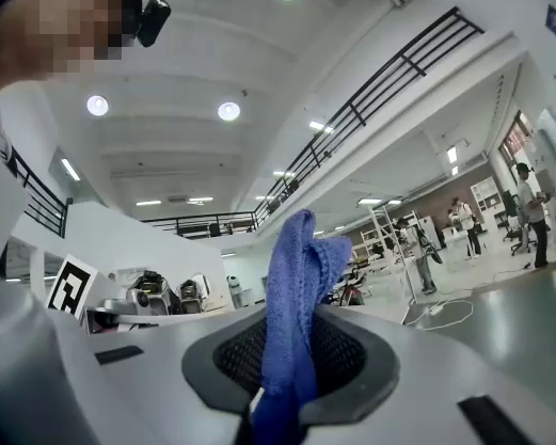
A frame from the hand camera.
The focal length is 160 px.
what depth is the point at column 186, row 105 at I'd say 4147 millimeters.
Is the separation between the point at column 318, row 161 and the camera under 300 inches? Yes.
